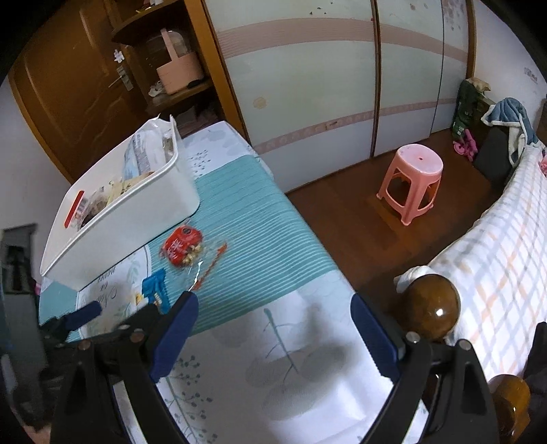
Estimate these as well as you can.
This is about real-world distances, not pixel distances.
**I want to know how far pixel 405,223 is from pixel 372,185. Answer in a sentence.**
That's roughly 12.4 in.

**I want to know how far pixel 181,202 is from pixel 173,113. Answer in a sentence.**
That's roughly 47.2 in.

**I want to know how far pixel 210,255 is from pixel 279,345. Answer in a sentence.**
That's roughly 4.8 in.

